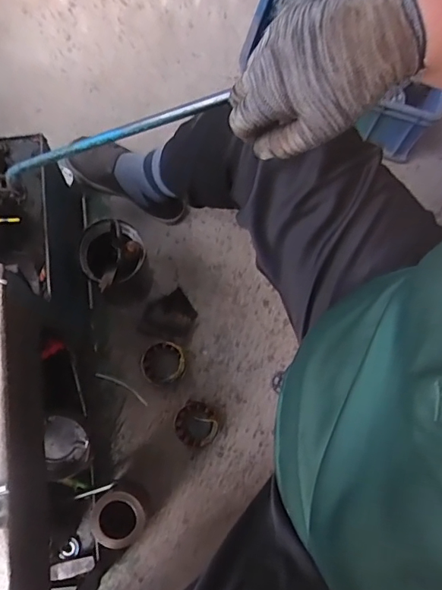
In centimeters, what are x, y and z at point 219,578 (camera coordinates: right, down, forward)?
(-0.1, 31.5, 49.1)

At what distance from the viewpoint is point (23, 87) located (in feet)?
3.512

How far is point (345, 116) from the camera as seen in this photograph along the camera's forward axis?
1.240 ft

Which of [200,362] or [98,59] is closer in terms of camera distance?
[200,362]

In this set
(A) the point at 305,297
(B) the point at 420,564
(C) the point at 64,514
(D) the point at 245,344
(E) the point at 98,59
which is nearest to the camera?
(B) the point at 420,564

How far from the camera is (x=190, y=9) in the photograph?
1.155 metres

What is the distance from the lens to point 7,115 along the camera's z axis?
104.3 centimetres

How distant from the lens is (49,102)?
106.4 cm

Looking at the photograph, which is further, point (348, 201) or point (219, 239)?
point (219, 239)

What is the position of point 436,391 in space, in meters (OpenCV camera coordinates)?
(0.133, 0.061, 0.297)

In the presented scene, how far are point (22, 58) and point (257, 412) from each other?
95.8 centimetres

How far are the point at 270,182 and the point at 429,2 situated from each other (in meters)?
0.210

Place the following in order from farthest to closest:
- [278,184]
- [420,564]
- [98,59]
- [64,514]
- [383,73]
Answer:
1. [98,59]
2. [64,514]
3. [278,184]
4. [383,73]
5. [420,564]

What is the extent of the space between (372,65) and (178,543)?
796 mm

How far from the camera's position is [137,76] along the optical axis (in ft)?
3.657

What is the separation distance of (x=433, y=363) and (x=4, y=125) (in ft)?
3.397

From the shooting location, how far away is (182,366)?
87.5 cm

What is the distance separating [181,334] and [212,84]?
600mm

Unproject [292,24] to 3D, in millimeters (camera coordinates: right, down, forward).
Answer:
(52, -201, 379)

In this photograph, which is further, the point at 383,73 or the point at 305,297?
the point at 305,297

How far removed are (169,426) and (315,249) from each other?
19.63 inches

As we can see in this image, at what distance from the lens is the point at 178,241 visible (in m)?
0.990

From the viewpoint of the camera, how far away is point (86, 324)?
3.016ft
